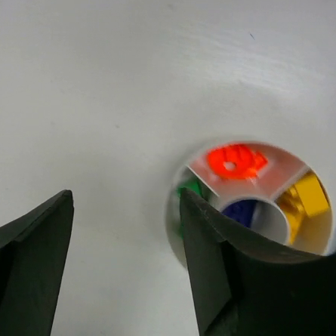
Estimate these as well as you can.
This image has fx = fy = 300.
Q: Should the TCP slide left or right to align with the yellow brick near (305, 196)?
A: Right
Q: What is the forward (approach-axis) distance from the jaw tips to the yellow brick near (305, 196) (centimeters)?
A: 5.8 cm
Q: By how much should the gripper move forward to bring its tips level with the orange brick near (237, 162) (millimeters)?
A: 117 mm
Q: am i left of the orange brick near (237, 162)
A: Yes
